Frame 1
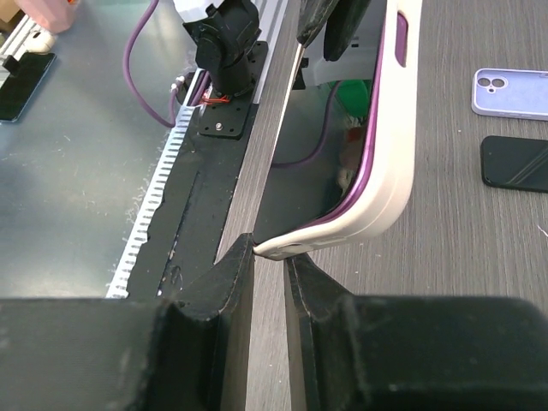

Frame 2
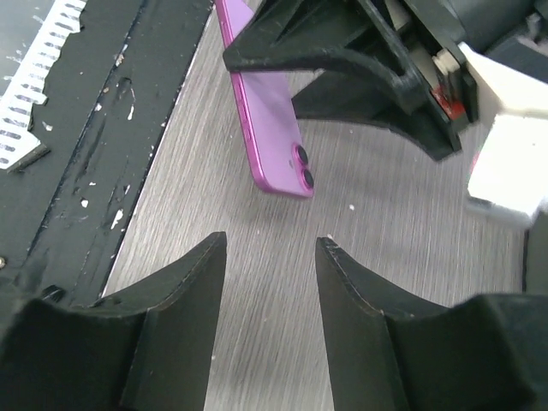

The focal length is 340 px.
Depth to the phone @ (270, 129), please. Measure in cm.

21.0

